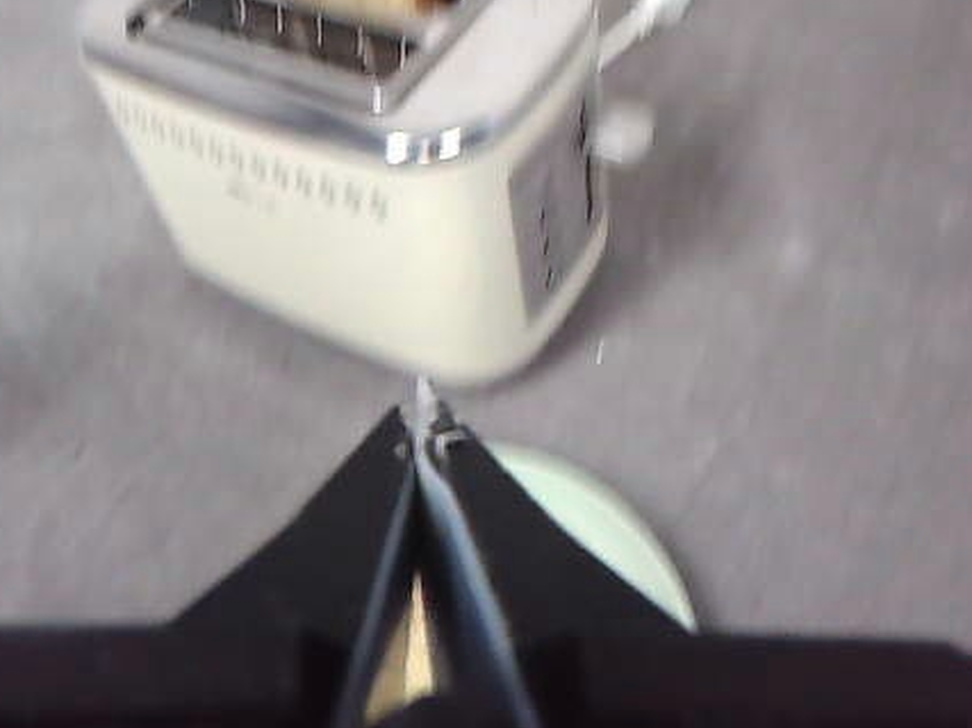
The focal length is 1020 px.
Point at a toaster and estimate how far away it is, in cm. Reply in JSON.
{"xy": [385, 180], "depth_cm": 43.2}
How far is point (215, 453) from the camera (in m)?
0.551
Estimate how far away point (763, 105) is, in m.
0.661
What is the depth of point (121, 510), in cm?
53.7
